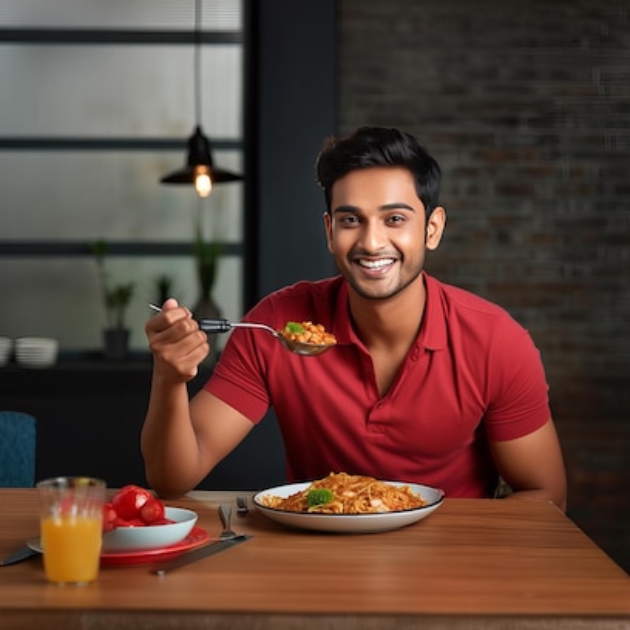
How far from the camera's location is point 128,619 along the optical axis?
5.10ft

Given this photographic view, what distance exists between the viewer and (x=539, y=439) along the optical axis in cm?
246

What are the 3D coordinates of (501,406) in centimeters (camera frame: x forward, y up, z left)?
(245, -17, -35)

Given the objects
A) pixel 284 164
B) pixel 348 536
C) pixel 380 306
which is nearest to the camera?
pixel 348 536

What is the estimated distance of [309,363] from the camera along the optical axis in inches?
97.5

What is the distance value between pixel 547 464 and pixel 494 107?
7.98 ft

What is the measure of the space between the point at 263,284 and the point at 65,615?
2721 millimetres

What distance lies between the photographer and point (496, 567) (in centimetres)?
176

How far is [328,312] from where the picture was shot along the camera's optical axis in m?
2.56

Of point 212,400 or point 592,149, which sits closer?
point 212,400

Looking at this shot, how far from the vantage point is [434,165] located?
249cm

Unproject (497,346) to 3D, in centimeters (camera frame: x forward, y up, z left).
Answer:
(246, -6, -35)

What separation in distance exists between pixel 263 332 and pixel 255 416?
0.16 meters

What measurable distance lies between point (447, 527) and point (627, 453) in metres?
2.90

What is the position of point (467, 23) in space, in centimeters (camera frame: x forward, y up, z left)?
(463, 103, -54)

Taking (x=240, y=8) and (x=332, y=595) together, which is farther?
(x=240, y=8)

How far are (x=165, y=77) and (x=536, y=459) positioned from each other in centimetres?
246

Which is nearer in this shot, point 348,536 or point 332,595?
point 332,595

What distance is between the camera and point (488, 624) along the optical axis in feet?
5.06

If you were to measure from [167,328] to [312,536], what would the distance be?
1.31 ft

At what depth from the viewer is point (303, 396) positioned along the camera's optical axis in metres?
2.47

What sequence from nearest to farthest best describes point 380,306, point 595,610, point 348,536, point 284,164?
1. point 595,610
2. point 348,536
3. point 380,306
4. point 284,164

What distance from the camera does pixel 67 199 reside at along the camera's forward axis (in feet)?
14.7
